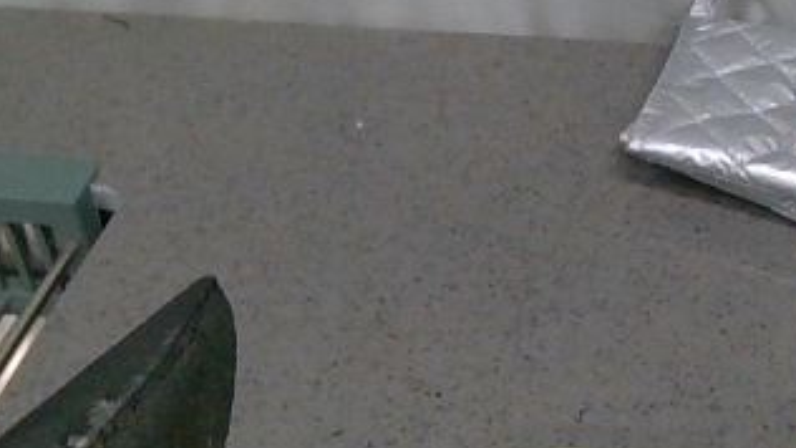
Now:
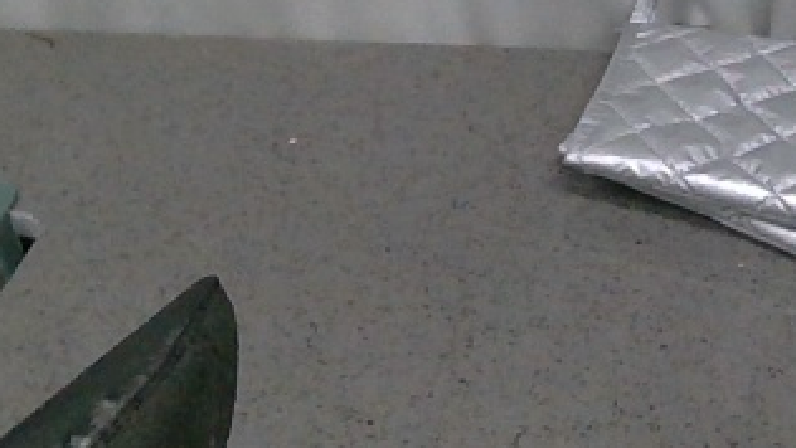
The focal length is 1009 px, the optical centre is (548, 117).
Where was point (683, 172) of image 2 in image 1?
[744, 162]
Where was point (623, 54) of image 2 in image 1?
[683, 46]
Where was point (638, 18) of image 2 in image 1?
[698, 12]
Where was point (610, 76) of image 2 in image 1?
[671, 68]
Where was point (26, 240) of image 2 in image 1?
[105, 212]
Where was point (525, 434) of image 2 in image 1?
[588, 410]
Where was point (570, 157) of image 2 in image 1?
[632, 145]
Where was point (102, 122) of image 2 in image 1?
[175, 102]
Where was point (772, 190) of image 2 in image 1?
out of view
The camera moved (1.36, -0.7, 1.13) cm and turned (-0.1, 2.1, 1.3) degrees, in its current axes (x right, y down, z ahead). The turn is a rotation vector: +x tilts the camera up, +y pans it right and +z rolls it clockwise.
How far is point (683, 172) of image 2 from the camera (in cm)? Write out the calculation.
Match in image 1: (744, 162)
Lens distortion: small
Corrected for the turn = (744, 162) rotated by (0.1, -2.1, -1.3) degrees = (707, 156)
Shift in x = 707 − 683 = 24 px
Pixels from centre = 707 − 548 = 159 px
Depth = (focal length × move right − pixels from centre × move ahead) / shift = (1009 × 1.36 − 159 × 1.13) / 24 = (1372.24 − 179.67) / 24 = 1192.57 / 24 = 49.7 cm
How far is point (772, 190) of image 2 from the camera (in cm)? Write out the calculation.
Match in image 1: out of view, so can't triangulate
Estimated depth ≈ 47.8 cm
